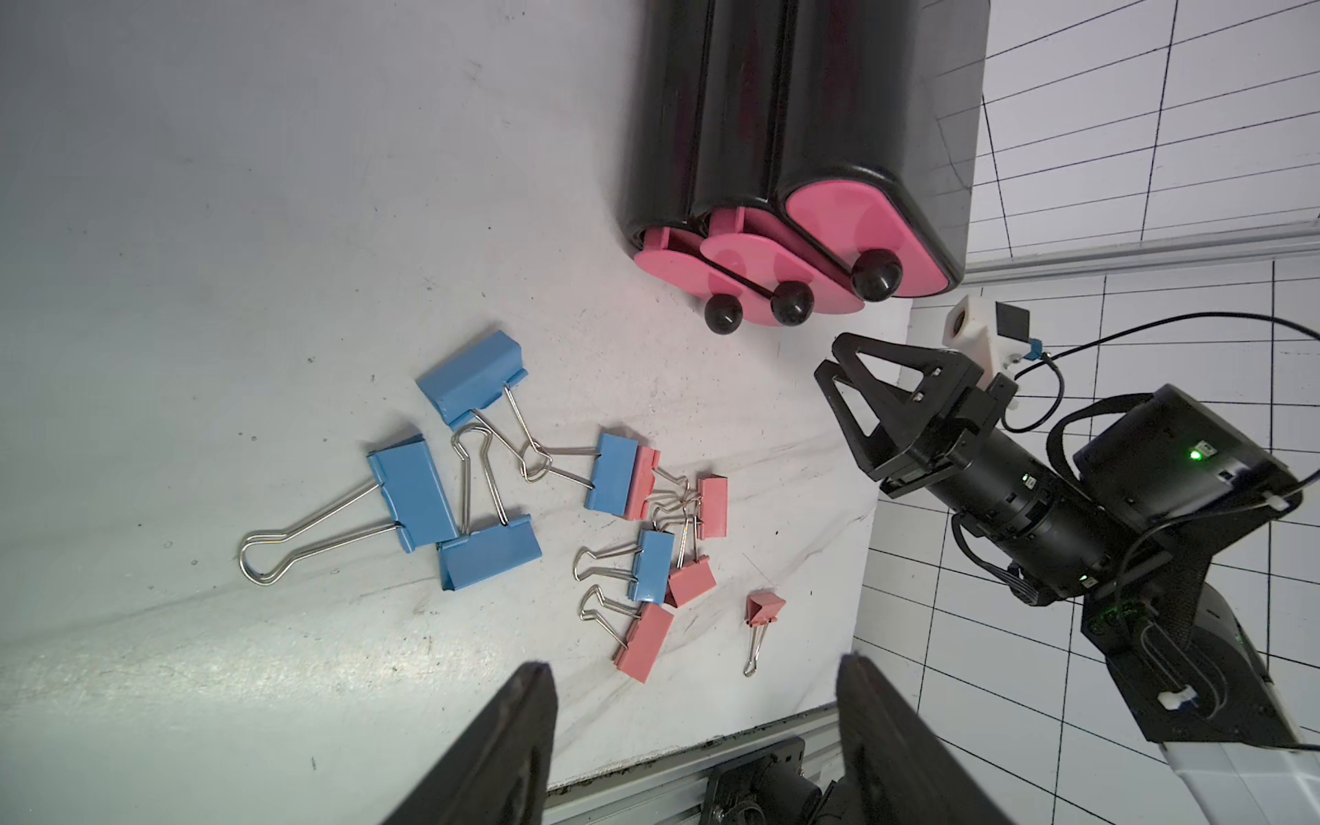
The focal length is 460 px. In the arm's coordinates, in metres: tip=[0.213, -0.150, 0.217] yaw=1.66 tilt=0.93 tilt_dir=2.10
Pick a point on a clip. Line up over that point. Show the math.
Clip: at (488, 551)
Going straight down, the gripper lands at: (358, 496)
Error right in the image ≈ 0.057 m
Error up in the image ≈ -0.041 m
Image right, in the arm's axes = (cos(yaw), sin(yaw)) = (cos(1.66), sin(1.66)) = (-0.089, 0.996)
Image up, in the arm's axes = (-sin(yaw), cos(yaw)) = (-0.996, -0.089)
Move = error right × image right + error up × image up = 0.057 × (-0.089, 0.996) + (-0.041) × (-0.996, -0.089) = (0.036, 0.060) m
New position = tip + move = (0.213, -0.150) + (0.036, 0.060) = (0.249, -0.090) m
Length of the move = √(0.036² + 0.060²) = 0.070 m
Lined up before moving (within 0.02 m)? 0.070 ≥ 0.02, so no
